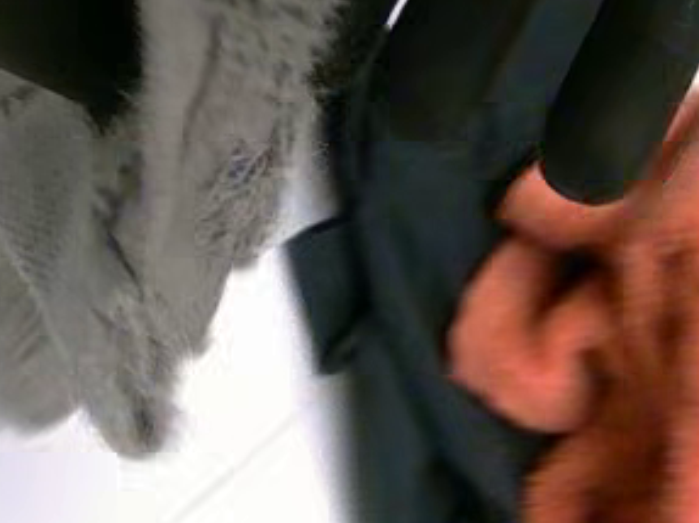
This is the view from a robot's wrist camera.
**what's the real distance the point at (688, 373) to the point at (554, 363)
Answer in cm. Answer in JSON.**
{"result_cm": 4.6}

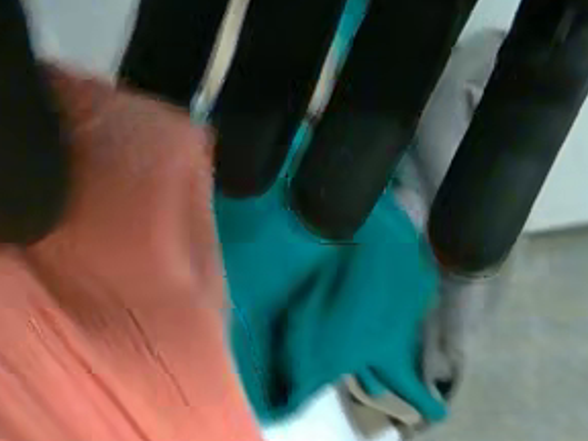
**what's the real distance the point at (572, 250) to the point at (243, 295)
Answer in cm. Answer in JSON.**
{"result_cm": 59.6}

